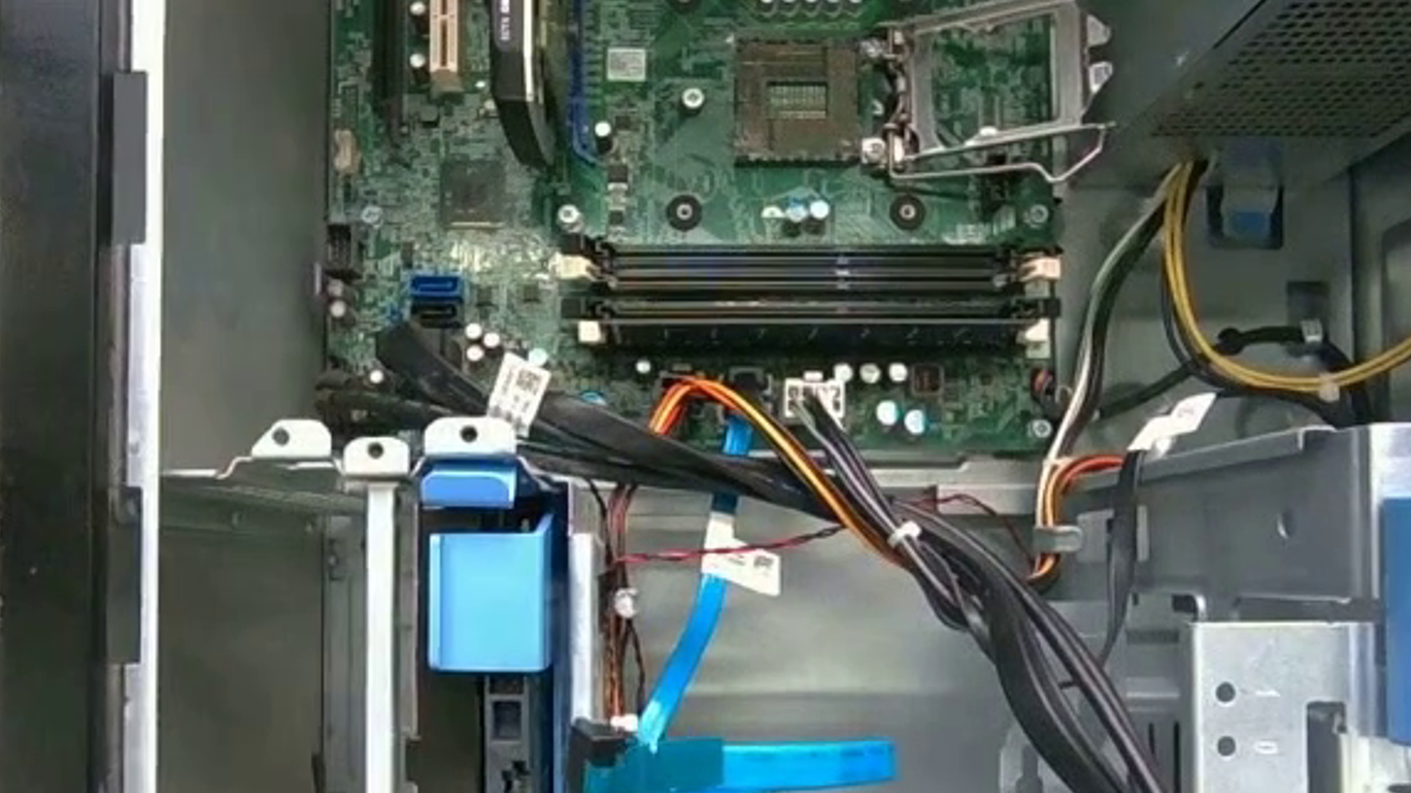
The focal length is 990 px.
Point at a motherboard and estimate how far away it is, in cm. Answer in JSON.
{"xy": [762, 164], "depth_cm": 33.0}
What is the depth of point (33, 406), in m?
0.170
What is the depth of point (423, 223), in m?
0.330
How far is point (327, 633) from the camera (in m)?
0.340
